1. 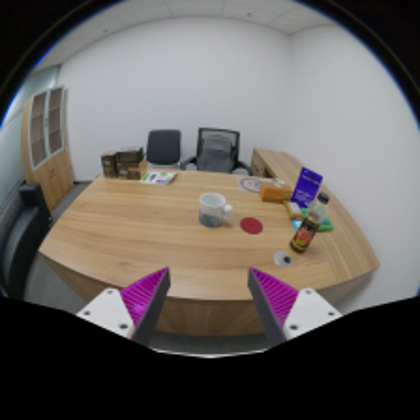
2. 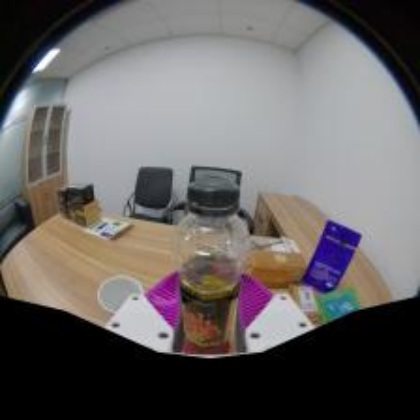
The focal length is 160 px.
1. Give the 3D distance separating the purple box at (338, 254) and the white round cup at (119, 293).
Approx. 524 millimeters
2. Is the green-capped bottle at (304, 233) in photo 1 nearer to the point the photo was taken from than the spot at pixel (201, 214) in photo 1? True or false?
True
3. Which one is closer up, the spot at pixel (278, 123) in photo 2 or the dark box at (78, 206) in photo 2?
The dark box at (78, 206) in photo 2
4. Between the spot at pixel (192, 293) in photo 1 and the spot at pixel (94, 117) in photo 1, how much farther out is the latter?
Approx. 1164 millimeters
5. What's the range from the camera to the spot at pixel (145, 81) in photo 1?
Approx. 1370 millimeters
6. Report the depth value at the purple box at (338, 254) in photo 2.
Approx. 321 millimeters
